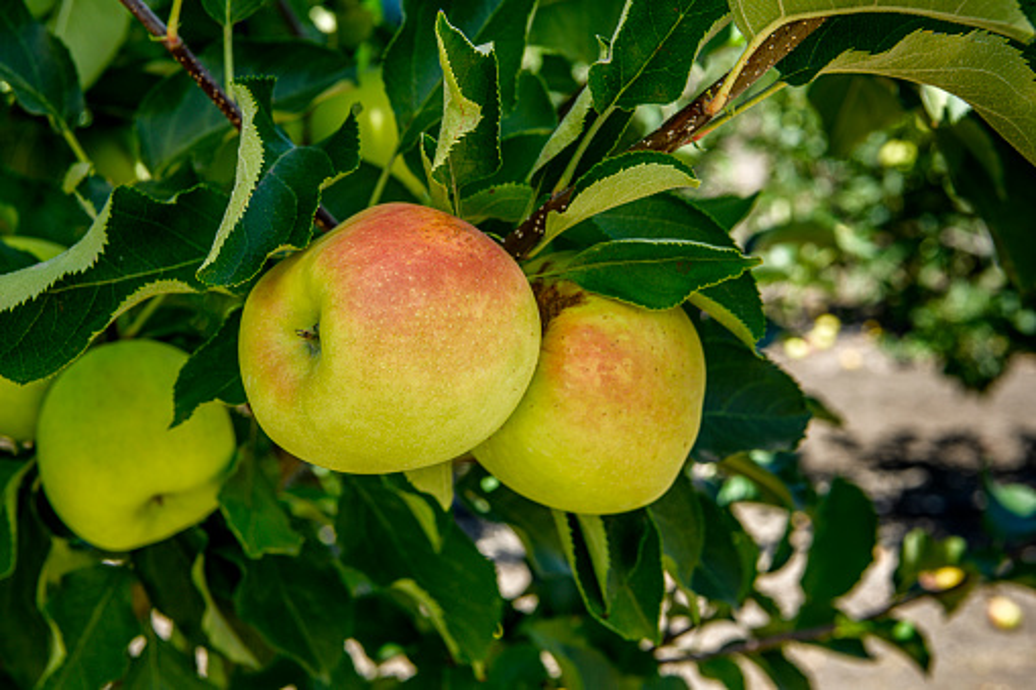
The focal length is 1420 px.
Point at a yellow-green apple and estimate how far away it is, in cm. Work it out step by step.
Location: (389, 342)
Endpoints: (247, 391), (532, 294)
Span in pixels = √((532 - 247)² + (391 - 294)²) = 301 px
Real span ≈ 7.7 cm
Depth = focal length × real span / span in pixels = 1420 × 7.7 / 301 = 36.3 cm
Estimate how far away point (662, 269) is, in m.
0.390
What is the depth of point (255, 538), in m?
0.458
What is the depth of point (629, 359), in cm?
39.9
